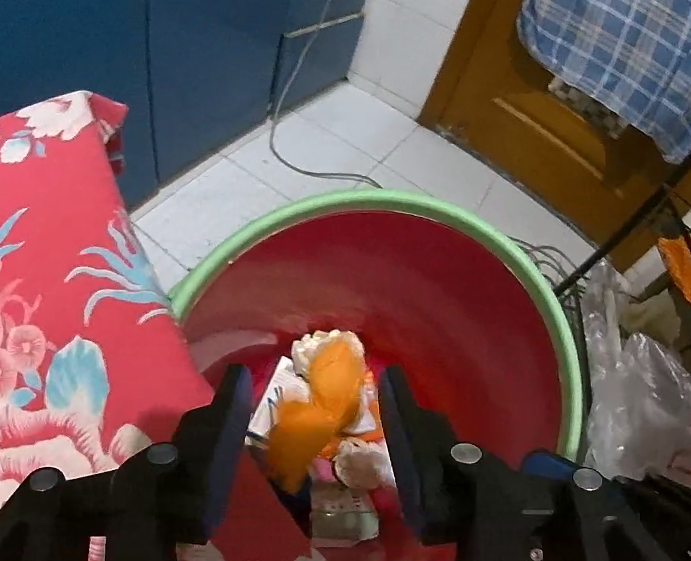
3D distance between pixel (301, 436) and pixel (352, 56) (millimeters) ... 1214
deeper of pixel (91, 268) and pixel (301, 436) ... pixel (301, 436)
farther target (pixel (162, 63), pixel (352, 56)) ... pixel (352, 56)
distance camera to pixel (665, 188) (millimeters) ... 390
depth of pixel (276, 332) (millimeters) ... 370
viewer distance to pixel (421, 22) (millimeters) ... 1018
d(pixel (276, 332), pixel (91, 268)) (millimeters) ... 225
